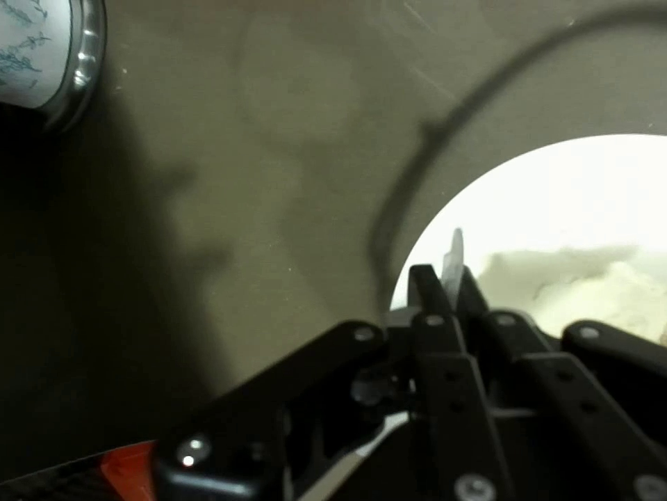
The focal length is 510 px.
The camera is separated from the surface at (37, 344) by 46.8 cm.
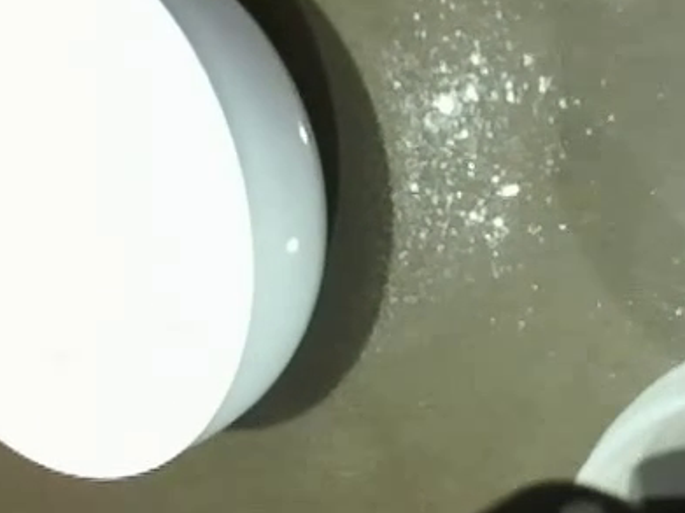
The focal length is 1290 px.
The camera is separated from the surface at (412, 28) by 37.8 cm.
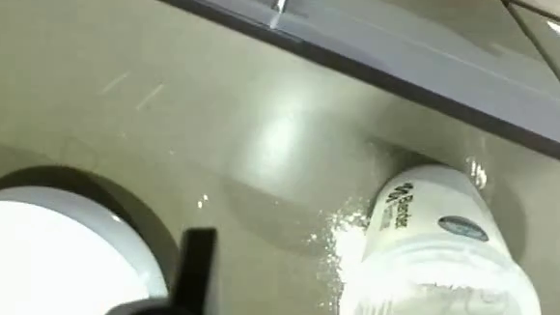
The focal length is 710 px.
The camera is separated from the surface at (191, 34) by 42.3 cm.
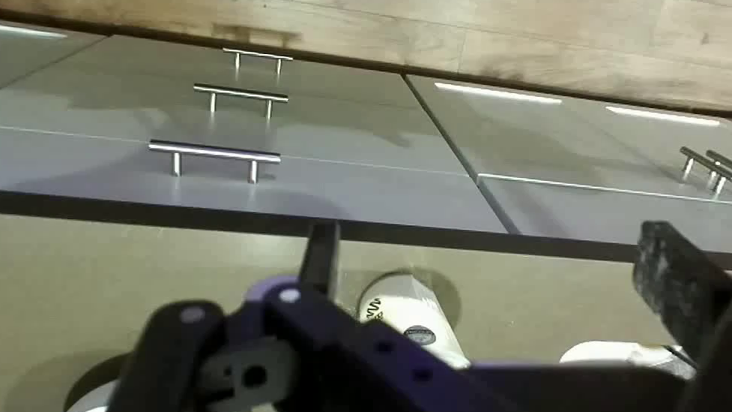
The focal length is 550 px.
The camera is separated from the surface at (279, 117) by 77.6 cm.
